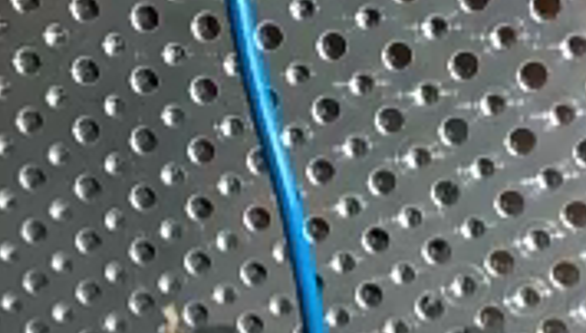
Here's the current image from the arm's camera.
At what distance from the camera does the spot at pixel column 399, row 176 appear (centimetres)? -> 30.6
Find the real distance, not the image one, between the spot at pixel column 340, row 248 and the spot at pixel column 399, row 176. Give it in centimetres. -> 3.2
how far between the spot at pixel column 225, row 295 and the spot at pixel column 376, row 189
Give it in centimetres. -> 6.8
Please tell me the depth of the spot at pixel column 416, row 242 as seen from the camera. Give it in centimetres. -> 31.1
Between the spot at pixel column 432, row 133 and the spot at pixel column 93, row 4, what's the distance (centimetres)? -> 11.5
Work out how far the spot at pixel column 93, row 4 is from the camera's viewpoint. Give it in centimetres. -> 32.2
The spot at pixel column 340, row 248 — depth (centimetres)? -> 31.9
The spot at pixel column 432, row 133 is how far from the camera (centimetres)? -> 29.9
